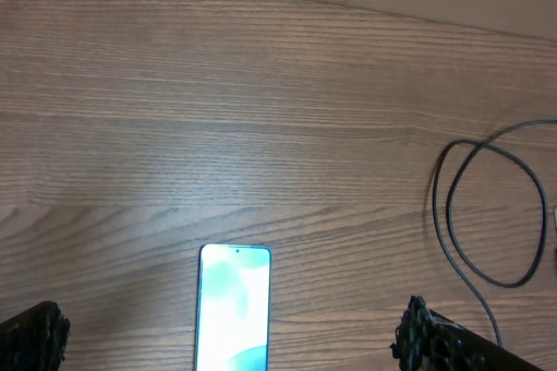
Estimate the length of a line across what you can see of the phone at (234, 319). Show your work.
Real size ≈ 7.4 cm
Endpoints: (197, 318), (268, 320)
Size in the image = sqrt((268 - 197)^2 + (320 - 318)^2) = 71 px
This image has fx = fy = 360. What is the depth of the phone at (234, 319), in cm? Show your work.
Distance from the camera = focal length * real size / size in the image = 360 * 7.4 / 71 = 37.5 cm
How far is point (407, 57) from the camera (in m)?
0.467
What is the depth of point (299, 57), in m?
0.424
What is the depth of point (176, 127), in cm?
37.5
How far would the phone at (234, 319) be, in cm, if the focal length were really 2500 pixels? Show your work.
Distance from the camera = focal length * real size / size in the image = 2500 * 7.4 / 71 = 260.6 cm
